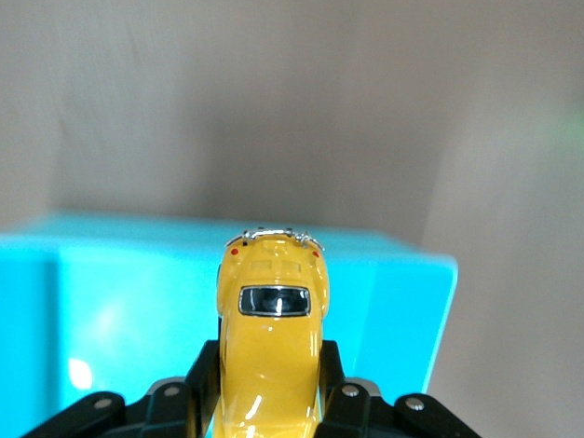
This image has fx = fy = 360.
the yellow beetle car distance from lens (centimetres) = 13.1
